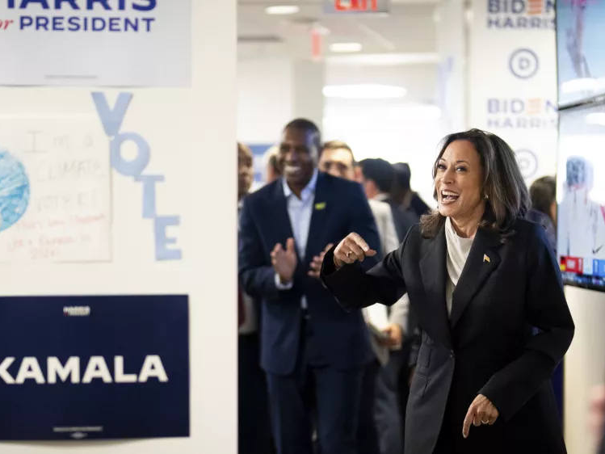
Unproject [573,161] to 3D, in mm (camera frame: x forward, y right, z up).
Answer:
(3892, 1134, 276)

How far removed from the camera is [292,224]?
430 cm

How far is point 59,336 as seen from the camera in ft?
8.94

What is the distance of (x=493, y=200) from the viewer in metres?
3.00

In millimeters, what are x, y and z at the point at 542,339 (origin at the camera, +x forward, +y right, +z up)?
(2875, 743, -349)

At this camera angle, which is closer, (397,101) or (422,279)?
(422,279)

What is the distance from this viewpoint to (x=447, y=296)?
3.03m

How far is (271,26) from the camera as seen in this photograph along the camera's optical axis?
40.4 feet

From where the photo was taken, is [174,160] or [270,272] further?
[270,272]

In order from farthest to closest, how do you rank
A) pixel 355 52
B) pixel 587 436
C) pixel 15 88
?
pixel 355 52 → pixel 587 436 → pixel 15 88

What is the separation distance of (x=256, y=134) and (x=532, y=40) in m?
6.61

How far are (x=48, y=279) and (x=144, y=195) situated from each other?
0.38 metres

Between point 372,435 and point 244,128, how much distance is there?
9277mm

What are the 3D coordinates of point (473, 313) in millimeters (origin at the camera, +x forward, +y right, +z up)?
(2934, 542, -272)

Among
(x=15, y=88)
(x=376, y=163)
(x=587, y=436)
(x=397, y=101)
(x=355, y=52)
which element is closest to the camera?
(x=15, y=88)

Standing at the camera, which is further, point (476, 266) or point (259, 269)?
point (259, 269)

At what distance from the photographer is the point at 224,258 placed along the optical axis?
2742 mm

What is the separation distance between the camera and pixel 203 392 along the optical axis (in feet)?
9.08

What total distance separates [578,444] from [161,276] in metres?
2.41

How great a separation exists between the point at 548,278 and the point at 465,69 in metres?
5.60

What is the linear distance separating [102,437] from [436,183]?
4.43 ft

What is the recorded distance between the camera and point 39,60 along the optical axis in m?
2.69

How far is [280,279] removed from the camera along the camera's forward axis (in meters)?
4.08
